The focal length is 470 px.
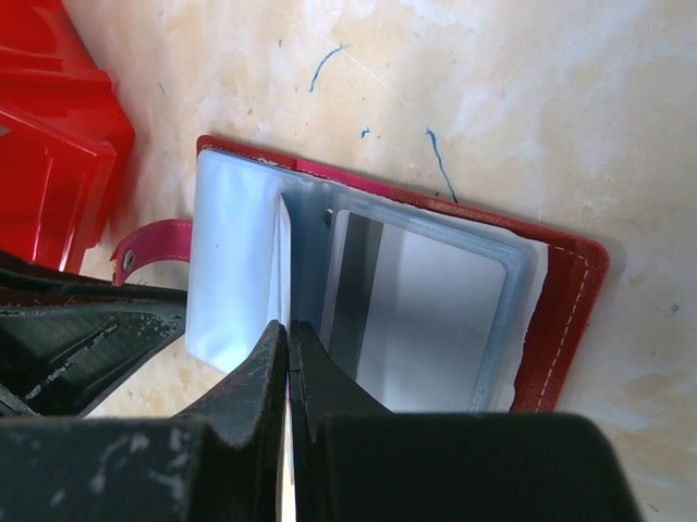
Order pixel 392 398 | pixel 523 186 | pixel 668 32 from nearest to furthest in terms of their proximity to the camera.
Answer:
pixel 668 32 < pixel 523 186 < pixel 392 398

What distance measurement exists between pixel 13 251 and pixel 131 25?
14.7 centimetres

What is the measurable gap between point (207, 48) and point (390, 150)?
102 mm

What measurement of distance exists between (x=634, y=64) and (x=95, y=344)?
0.213 m

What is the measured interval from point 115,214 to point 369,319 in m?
0.199

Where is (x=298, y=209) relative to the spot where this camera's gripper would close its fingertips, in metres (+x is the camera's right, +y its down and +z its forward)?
(0.001, -0.039, 0.012)

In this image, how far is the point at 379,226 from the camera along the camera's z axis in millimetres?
141

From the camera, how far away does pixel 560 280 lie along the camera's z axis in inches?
4.67

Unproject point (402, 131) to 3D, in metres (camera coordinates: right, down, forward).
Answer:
(0.016, -0.038, 0.141)

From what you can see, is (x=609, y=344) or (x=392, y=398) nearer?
(x=609, y=344)

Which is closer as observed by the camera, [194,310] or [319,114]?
[319,114]

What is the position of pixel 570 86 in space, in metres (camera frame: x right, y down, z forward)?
(0.050, -0.040, 0.112)

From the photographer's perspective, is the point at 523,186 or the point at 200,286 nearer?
the point at 523,186

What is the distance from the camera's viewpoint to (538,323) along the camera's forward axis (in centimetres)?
12.4

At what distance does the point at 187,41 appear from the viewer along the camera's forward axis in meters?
0.199

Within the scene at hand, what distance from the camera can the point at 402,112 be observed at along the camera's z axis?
0.459 feet

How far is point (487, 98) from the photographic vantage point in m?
0.124

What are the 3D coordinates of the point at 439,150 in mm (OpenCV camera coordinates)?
(25, -31, 135)

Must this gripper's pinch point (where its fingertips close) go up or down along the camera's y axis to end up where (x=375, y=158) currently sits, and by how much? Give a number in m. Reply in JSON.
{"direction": "up", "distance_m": 0.054}

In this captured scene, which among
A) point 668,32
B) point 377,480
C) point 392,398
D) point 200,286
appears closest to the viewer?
point 377,480

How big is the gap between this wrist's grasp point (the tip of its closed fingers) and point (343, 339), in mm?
18

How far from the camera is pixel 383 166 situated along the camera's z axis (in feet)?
0.484

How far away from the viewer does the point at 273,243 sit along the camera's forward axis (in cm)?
16.8

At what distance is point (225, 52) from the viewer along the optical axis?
0.605 ft

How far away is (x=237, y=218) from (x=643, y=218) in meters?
0.129

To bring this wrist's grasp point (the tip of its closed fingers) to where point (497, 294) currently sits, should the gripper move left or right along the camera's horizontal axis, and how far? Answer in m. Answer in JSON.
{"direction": "right", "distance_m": 0.055}

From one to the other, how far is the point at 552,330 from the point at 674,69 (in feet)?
0.202
